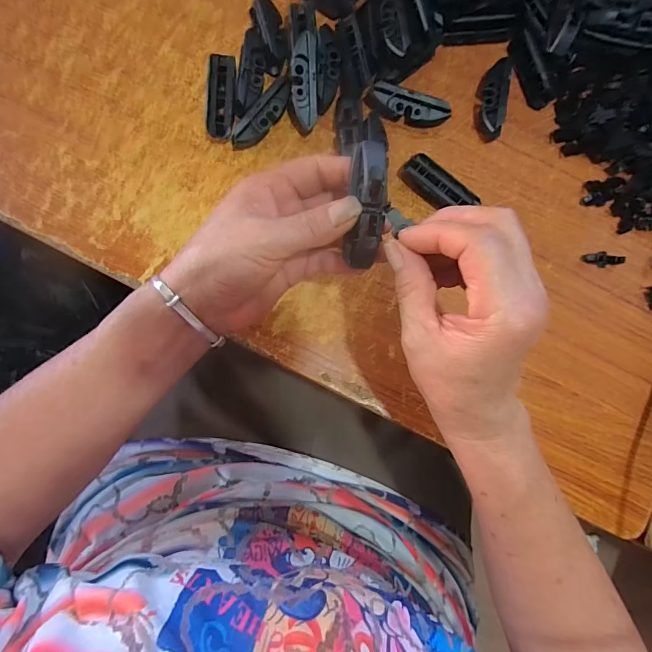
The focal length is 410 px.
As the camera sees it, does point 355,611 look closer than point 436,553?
Yes

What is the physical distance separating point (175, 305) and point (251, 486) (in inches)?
7.81

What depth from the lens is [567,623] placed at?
24.1 centimetres

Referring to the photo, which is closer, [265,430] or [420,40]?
[420,40]

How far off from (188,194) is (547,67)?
33.6 cm

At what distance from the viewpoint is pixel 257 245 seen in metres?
0.228

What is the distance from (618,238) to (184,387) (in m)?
0.421

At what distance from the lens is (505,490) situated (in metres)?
0.232

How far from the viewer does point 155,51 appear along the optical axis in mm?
354

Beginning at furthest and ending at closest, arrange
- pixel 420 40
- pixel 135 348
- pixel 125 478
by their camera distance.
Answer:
pixel 125 478, pixel 420 40, pixel 135 348

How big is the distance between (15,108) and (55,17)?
93 millimetres

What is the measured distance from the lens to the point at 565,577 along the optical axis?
23.8 centimetres

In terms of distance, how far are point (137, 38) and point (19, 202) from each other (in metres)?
0.175

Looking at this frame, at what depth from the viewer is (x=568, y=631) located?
0.790ft

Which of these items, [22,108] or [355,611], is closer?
[355,611]

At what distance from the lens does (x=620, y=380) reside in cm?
34.8

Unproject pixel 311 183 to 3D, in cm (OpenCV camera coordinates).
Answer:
(-1.0, -9.2, 26.1)

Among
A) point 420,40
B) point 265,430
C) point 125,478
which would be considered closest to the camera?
point 420,40

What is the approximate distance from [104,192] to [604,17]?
0.445m

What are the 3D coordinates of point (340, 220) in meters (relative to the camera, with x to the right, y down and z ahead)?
(0.009, -0.062, 0.238)

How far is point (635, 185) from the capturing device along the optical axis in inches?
14.36

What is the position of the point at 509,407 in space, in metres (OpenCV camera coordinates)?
(0.105, 0.047, 0.233)

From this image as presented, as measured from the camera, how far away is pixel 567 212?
1.185 feet
